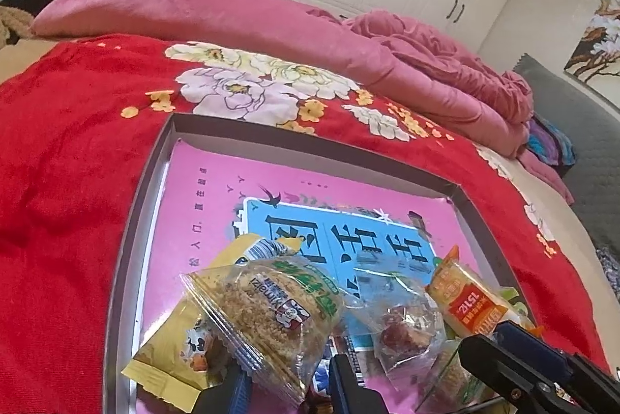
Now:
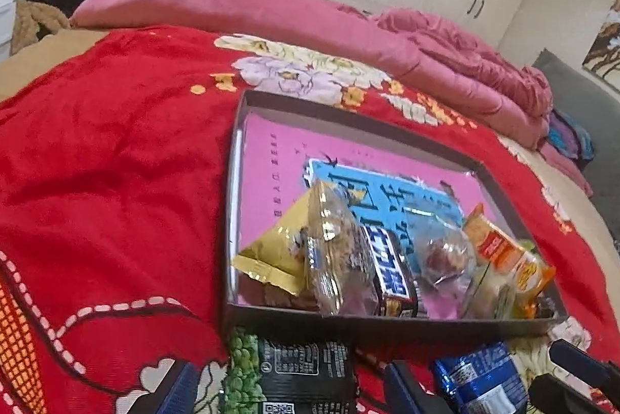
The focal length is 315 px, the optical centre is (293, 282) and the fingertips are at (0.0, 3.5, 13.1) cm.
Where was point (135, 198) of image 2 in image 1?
[38, 262]
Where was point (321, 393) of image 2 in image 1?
out of view
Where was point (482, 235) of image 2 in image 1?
[456, 289]
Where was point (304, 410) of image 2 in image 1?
out of view
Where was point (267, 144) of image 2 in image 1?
[194, 182]
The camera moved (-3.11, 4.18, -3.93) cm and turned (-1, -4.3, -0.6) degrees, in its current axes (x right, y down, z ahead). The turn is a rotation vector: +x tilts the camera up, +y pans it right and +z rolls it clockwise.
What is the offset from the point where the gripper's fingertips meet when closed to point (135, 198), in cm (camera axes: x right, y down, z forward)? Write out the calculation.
Same point in image 1: (38, 262)
Lens distortion: too large to triangulate
Depth: about 18.7 cm
Right of the camera: about -10.6 cm
Down from the camera: about -5.6 cm
From the fingertips = (right, down, depth) - fingertips = (-10.6, -5.6, 18.7) - (0.0, 3.5, 13.1) = (-10.6, -9.1, 5.6) cm
Between the fingers? no
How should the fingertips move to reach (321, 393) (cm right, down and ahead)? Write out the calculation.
Same point in image 1: out of view, so can't triangulate
Depth: about 13.0 cm
Right of the camera: about 1.2 cm
Down from the camera: about 4.8 cm
From the fingertips = (right, down, depth) - fingertips = (1.2, 4.8, 13.0) - (0.0, 3.5, 13.1) = (1.2, 1.3, -0.1) cm
Between the fingers? maybe
